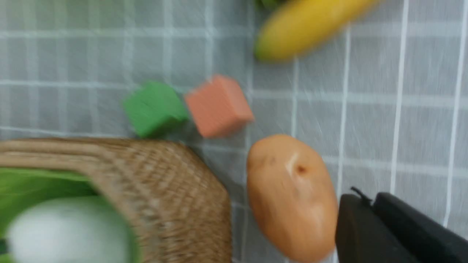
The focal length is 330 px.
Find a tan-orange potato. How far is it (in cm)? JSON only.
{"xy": [290, 185], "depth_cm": 21.7}
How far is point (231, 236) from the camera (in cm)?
29.4
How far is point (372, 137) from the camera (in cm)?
26.7
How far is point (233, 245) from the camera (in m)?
0.297
